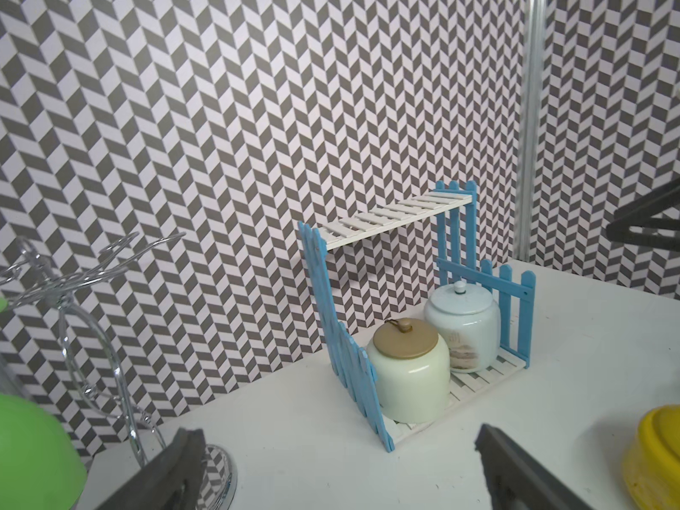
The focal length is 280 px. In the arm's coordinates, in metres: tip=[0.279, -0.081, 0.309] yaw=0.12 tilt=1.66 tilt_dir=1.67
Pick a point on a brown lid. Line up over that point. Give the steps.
Brown lid: at (405, 338)
Spot straight below the gripper: below the picture
Gap right in the picture: about 0.083 m
Gap up in the picture: about 0.292 m
Picture right, in the arm's axes = (cos(yaw), sin(yaw)) = (cos(0.12), sin(0.12)) = (0.993, 0.120)
Picture up, in the arm's axes = (-sin(yaw), cos(yaw)) = (-0.120, 0.993)
Move = gap right * picture right + gap up * picture up = 0.083 * (0.993, 0.120) + 0.292 * (-0.120, 0.993) = (0.047, 0.300) m
Goal = tip + move = (0.279, -0.081) + (0.047, 0.300) = (0.326, 0.219) m
Length of the move = sqrt(0.047^2 + 0.300^2) = 0.304 m
Lined up before the move (within 0.02 m)? 0.304 >= 0.02, so no
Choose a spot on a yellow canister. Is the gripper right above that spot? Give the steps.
Yellow canister: at (657, 457)
Spot straight below the gripper: below the picture
Gap right in the picture: about 0.276 m
Gap up in the picture: about 0.121 m
Picture right, in the arm's axes = (cos(yaw), sin(yaw)) = (cos(0.12), sin(0.12)) = (0.993, 0.120)
Picture up, in the arm's axes = (-sin(yaw), cos(yaw)) = (-0.120, 0.993)
Move = gap right * picture right + gap up * picture up = 0.276 * (0.993, 0.120) + 0.121 * (-0.120, 0.993) = (0.260, 0.153) m
Goal = tip + move = (0.279, -0.081) + (0.260, 0.153) = (0.539, 0.072) m
Length of the move = sqrt(0.260^2 + 0.153^2) = 0.302 m
Lined up (within 0.02 m)? 0.302 >= 0.02, so no
